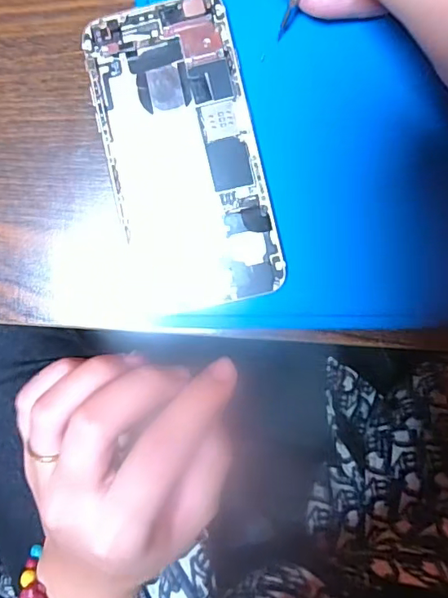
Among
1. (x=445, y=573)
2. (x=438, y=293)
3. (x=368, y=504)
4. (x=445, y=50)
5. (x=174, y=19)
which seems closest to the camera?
(x=445, y=50)

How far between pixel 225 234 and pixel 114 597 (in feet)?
0.643

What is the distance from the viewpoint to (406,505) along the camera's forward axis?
39.8 centimetres

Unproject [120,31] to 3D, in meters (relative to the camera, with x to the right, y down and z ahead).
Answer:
(-0.047, -0.122, 0.206)

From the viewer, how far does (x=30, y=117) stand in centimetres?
22.1

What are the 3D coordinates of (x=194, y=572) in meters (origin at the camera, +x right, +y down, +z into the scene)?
(-0.020, 0.157, 0.327)

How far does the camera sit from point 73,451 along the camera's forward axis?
203 millimetres

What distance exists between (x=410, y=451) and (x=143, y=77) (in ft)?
1.088

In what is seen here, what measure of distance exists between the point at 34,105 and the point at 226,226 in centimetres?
11.1

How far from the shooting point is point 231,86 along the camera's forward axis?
0.685ft

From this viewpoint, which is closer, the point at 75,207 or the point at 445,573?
the point at 75,207

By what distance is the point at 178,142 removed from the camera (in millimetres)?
213

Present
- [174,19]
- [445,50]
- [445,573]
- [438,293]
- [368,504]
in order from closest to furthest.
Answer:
[445,50], [174,19], [438,293], [445,573], [368,504]

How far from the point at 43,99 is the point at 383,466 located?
1.133 feet

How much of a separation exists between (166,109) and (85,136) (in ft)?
0.136

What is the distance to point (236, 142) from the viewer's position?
213 millimetres

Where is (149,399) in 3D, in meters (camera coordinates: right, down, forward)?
(-0.031, 0.039, 0.207)

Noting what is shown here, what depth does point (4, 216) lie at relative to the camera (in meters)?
0.227

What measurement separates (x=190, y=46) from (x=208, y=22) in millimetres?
13

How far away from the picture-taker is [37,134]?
22.2 cm

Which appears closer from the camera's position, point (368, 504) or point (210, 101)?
point (210, 101)

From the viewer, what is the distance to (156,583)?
1.098 ft

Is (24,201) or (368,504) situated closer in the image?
(24,201)
